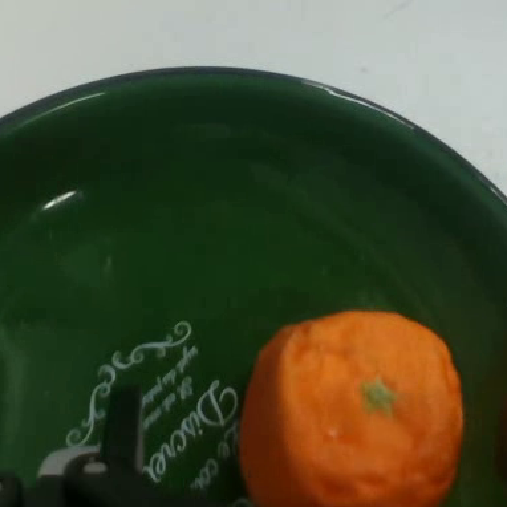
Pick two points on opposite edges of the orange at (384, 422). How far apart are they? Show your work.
Physical span ≈ 5.8 cm
Edge pixels: (240, 424), (463, 421)
Span in pixels = √((463 − 240)² + (424 − 421)²) = 223 px
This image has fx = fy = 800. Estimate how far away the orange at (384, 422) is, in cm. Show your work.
Depth = focal length × physical span ÷ span in pixels = 800 × 5.8 ÷ 223 = 20.8 cm
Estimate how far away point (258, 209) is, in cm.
26.9
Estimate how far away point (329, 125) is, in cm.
25.5
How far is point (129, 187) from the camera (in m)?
0.271
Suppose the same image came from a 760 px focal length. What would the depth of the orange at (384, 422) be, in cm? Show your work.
Depth = focal length × physical span ÷ span in pixels = 760 × 5.8 ÷ 223 = 19.8 cm
